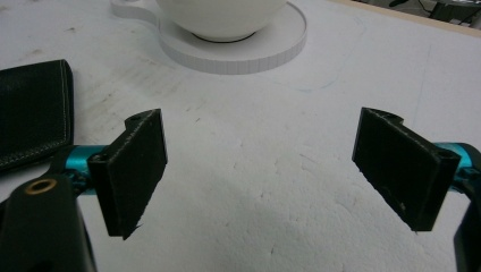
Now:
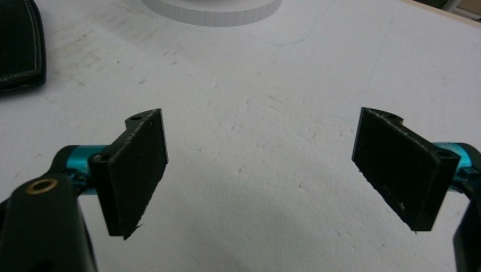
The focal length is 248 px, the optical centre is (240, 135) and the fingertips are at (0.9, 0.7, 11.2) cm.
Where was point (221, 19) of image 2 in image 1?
[245, 67]
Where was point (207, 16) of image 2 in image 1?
[229, 65]
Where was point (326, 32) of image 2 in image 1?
[356, 71]
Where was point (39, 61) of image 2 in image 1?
[68, 130]
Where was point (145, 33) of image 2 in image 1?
[168, 87]
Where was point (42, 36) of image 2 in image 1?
[71, 102]
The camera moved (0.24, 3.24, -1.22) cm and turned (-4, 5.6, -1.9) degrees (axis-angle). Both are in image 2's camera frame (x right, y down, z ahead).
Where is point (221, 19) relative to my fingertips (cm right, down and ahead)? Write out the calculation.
Same point in image 1: (245, 67)
Lens distortion: small
With the camera's turn undone = (245, 67) rotated by (4, -5.6, 1.9) degrees = (223, 48)
Shift in y = 48 − 19 = 29 px
Pixels from centre = 48 − 135 = -87 px
Depth = (focal length × move down − pixels from centre × move ahead) / shift = (248 × 3.24 − (-87) × (-1.22)) / 29 = (803.52 − 106.14) / 29 = 697.38 / 29 = 24.0 cm
Right of the camera = (x − centre x) × depth / focal length = (221 − 240) × 24.0 / 248 = -1.8 cm
Down from the camera = (y − centre y) × depth / focal length = (19 − 135) × 24.0 / 248 = -11.2 cm
Offset = (right, down, depth) − fingertips = (-1.8, -11.2, 24.0) − (0.9, 0.7, 11.2) = (-2.7, -11.9, 12.8) cm
Between the fingers? no
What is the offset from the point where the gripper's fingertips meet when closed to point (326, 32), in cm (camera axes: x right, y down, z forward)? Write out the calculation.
Same point in image 1: (356, 71)
Lens distortion: small
With the camera's turn undone = (356, 71) rotated by (4, -5.6, 1.9) degrees = (332, 59)
Shift in y = 59 − 32 = 27 px
Pixels from centre = 59 − 135 = -76 px
Depth = (focal length × move down − pixels from centre × move ahead) / shift = (248 × 3.24 − (-76) × (-1.22)) / 27 = (803.52 − 92.72) / 27 = 710.8 / 27 = 26.3 cm
Right of the camera ≈ 9.2 cm
Down from the camera ≈ -11.1 cm
Offset = (right, down, depth) − fingertips = (9.2, -11.1, 26.3) − (0.9, 0.7, 11.2) = (8.3, -11.8, 15.1) cm
Between the fingers? no
